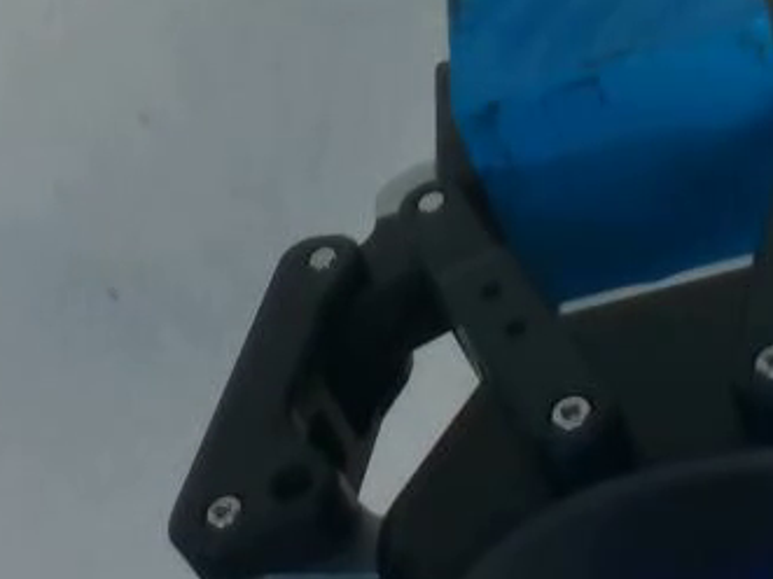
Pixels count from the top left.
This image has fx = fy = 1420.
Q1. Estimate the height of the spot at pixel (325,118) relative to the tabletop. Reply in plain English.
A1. Its height is 0.0 centimetres.

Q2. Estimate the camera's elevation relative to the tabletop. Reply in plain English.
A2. The camera is at 33.7 centimetres.

